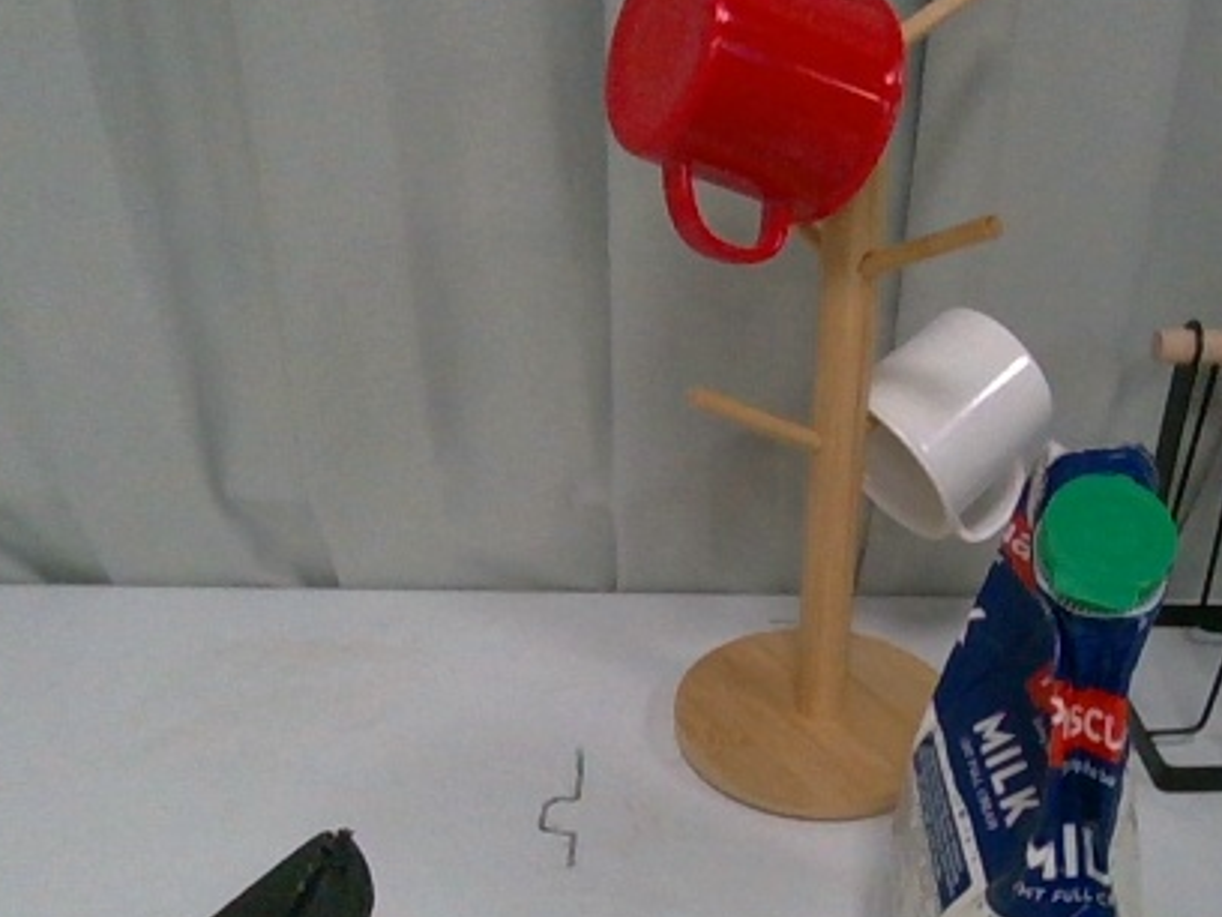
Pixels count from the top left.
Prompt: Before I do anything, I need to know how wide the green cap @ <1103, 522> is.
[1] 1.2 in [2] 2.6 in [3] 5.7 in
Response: 1

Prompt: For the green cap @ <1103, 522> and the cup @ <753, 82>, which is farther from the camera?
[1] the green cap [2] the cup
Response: 2

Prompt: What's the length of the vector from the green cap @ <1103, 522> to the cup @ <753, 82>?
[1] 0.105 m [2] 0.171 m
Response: 2

